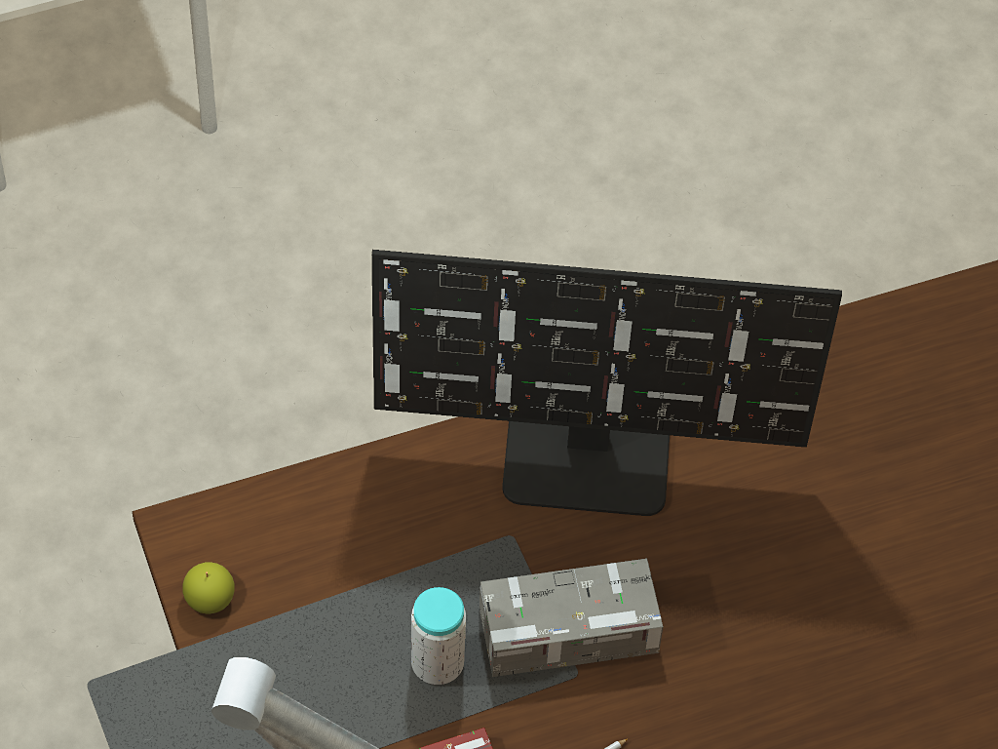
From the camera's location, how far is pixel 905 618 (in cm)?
366.0

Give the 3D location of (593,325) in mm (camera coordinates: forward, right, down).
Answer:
(3505, 118, -62)

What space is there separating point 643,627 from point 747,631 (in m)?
0.16

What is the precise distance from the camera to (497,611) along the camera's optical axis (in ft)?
11.69

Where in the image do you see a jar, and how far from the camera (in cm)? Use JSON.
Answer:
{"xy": [438, 636], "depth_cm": 347.6}

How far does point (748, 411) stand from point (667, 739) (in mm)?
441

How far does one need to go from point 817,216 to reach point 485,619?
1.48m

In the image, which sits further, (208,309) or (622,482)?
(208,309)

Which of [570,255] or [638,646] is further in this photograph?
[570,255]

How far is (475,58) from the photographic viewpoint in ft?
16.37

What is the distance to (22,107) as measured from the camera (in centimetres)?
489.9

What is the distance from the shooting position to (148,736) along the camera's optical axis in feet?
11.60

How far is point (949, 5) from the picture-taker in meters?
5.09

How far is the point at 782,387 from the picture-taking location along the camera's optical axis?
11.770 feet

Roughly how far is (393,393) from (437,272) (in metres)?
0.29

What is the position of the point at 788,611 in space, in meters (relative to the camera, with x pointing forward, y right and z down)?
(3.661, 0.381, 0.310)

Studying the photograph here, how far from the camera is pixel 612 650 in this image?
3589 millimetres

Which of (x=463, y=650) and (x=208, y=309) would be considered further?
(x=208, y=309)
